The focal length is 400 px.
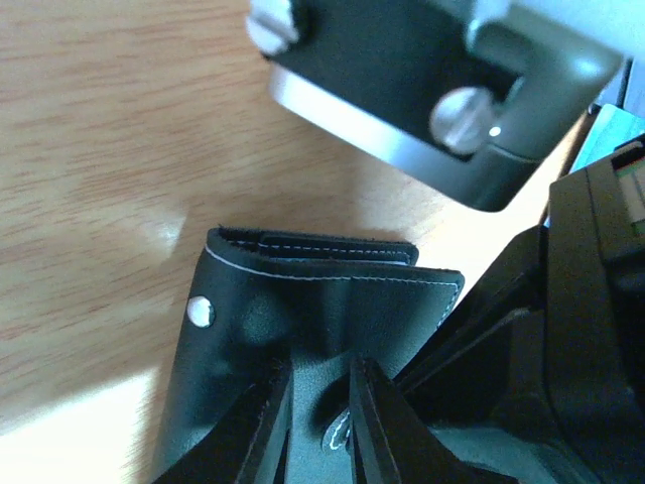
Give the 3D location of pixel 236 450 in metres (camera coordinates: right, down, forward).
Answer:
(-0.012, 0.030, 0.056)

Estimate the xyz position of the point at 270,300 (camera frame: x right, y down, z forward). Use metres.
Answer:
(-0.011, 0.013, 0.086)

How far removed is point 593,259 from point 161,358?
91 millimetres

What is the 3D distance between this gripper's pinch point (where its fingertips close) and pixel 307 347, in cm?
0.8

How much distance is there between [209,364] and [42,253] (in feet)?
0.130

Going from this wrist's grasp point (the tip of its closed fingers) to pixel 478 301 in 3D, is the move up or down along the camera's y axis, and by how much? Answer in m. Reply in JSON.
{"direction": "up", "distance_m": 0.020}

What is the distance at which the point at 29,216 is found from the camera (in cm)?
6.7

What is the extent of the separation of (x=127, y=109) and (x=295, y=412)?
8.3 cm

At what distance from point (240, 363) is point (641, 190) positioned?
3.39 inches

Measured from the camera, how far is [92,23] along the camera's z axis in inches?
2.39

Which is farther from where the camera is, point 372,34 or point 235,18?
point 235,18

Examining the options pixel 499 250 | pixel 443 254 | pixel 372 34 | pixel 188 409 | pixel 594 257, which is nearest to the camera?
pixel 372 34

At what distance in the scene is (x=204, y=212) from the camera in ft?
0.276

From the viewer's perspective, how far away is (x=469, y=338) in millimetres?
82

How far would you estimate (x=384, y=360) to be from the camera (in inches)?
4.54

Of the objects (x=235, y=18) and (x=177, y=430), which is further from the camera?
(x=177, y=430)

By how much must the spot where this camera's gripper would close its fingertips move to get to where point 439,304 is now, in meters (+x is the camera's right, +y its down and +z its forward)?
(0.036, -0.014, 0.023)

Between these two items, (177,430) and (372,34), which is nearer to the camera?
(372,34)

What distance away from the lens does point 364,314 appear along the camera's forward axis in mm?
104

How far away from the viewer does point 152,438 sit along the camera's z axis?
102mm

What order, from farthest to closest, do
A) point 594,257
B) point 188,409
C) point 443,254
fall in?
point 443,254, point 188,409, point 594,257

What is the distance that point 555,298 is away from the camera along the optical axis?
6.2cm

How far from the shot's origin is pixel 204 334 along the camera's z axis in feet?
0.283

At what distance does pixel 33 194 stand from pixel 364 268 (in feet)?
0.229

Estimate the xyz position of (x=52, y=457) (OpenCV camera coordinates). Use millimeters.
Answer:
(-60, 49, 88)

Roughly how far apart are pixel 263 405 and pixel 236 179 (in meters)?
0.046

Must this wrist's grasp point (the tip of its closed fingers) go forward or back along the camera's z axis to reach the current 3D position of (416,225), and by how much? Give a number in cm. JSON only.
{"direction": "forward", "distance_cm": 3.0}
